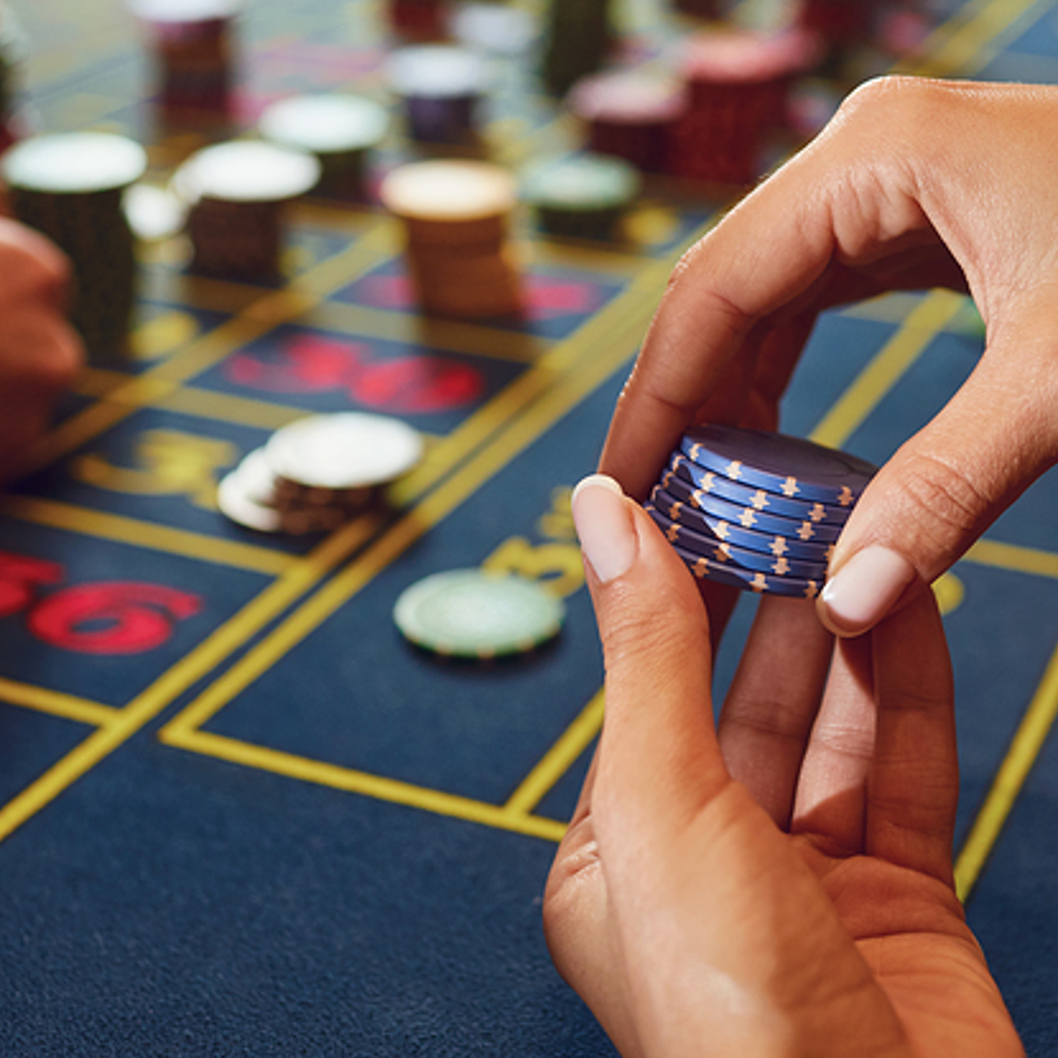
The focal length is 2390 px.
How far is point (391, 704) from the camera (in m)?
0.512
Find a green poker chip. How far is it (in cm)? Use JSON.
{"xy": [478, 615], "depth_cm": 53.4}
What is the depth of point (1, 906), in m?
0.456
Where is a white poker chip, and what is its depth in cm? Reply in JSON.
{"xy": [345, 452], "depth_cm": 59.3}
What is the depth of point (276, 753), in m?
0.497
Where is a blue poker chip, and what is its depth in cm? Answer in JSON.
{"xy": [778, 462], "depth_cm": 43.5}
